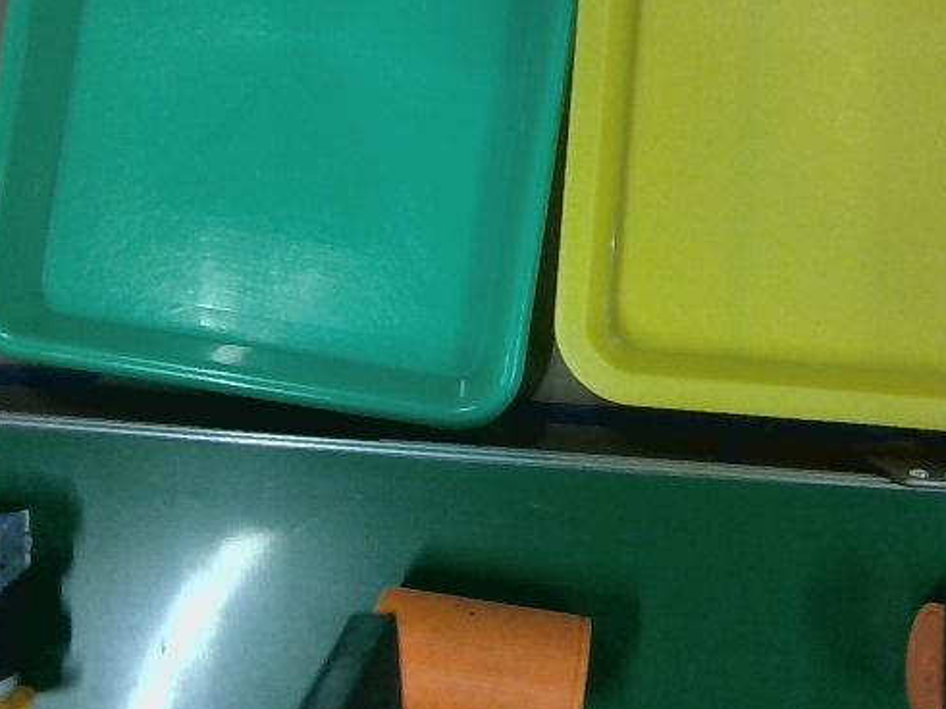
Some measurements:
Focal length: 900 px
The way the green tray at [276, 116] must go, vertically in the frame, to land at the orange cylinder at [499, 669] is down.
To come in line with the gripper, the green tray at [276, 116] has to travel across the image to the right.
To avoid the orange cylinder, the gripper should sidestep right.
